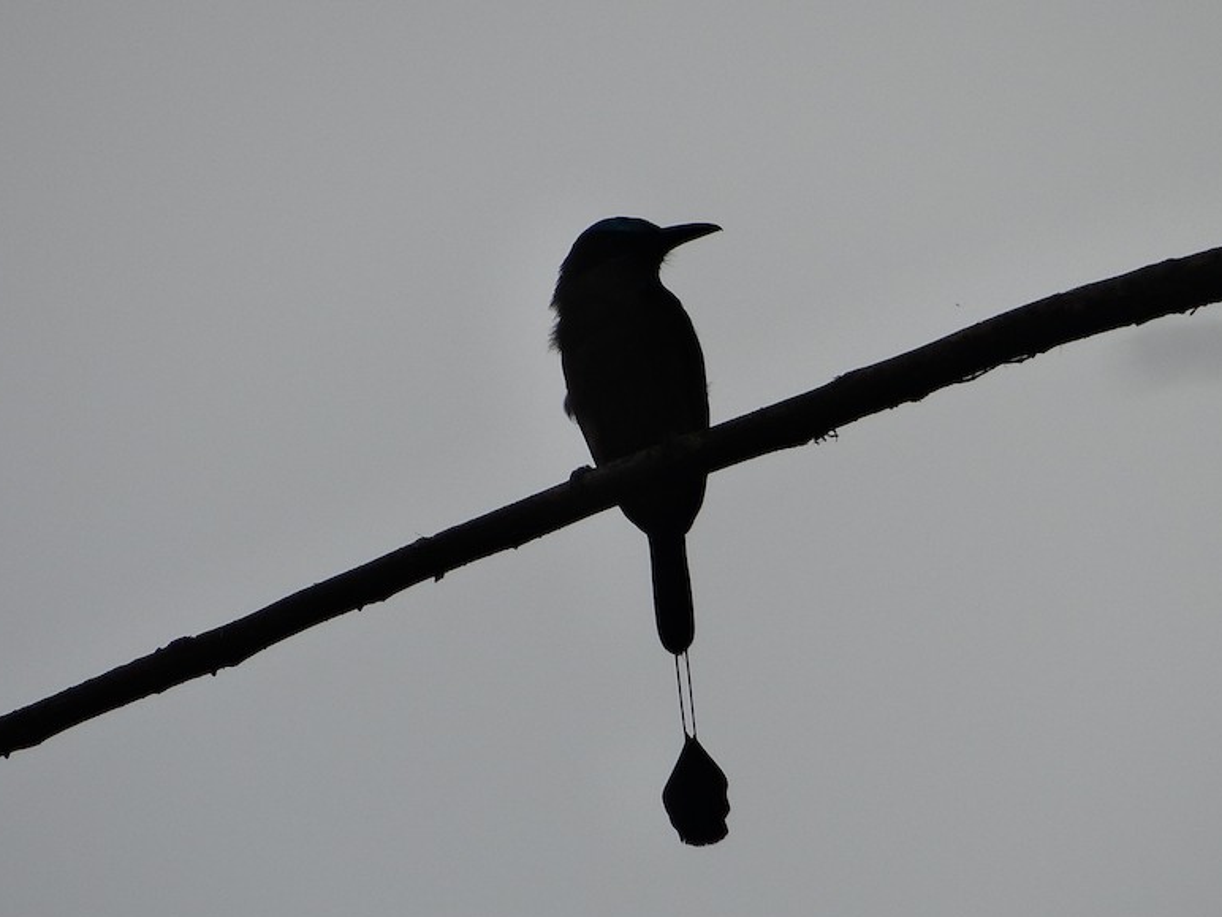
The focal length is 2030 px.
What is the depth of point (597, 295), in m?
1.262
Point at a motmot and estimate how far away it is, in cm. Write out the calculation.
Pixel: (633, 417)
Endpoints: (610, 224), (706, 844)
Apparent size = sqrt((706 - 610)^2 + (844 - 224)^2) = 627 px
True size: about 39.0 cm
Distance from the camera = focal length * true size / apparent size = 2030 * 39.0 / 627 = 126.3 cm
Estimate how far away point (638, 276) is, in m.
1.270
